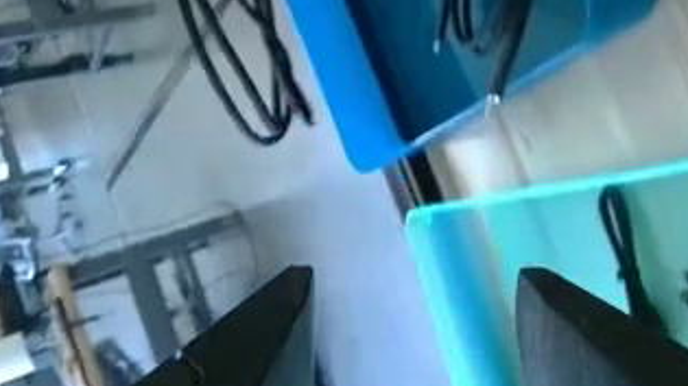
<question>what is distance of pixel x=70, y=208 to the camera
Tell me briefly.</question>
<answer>Pixel x=70, y=208 is at a depth of 4.181 m.</answer>
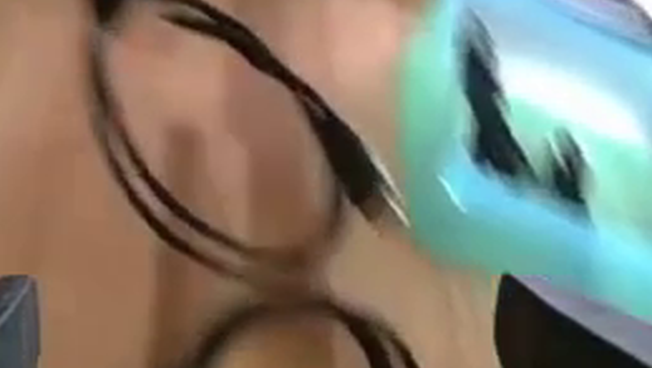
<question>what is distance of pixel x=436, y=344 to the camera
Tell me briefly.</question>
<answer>Pixel x=436, y=344 is at a depth of 0.410 m.</answer>
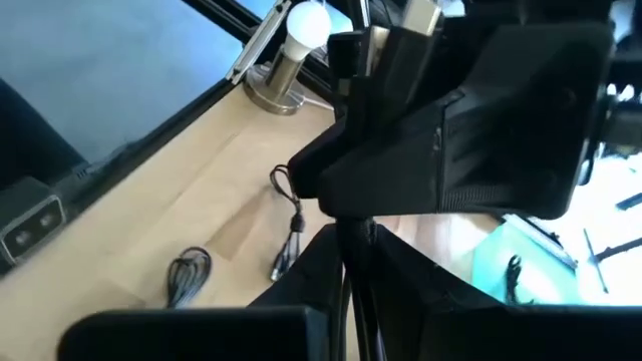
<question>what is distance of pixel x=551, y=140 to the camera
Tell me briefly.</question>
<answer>Pixel x=551, y=140 is at a depth of 0.096 m.</answer>
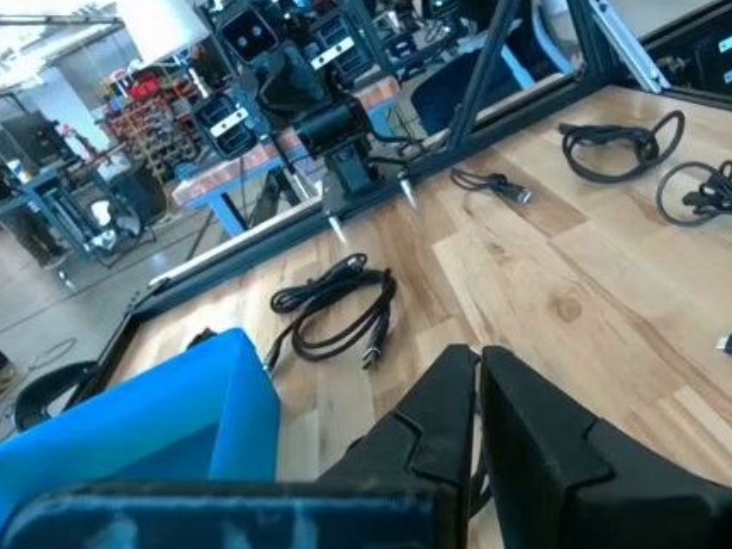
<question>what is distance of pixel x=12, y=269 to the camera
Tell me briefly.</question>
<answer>Pixel x=12, y=269 is at a depth of 5.129 m.</answer>
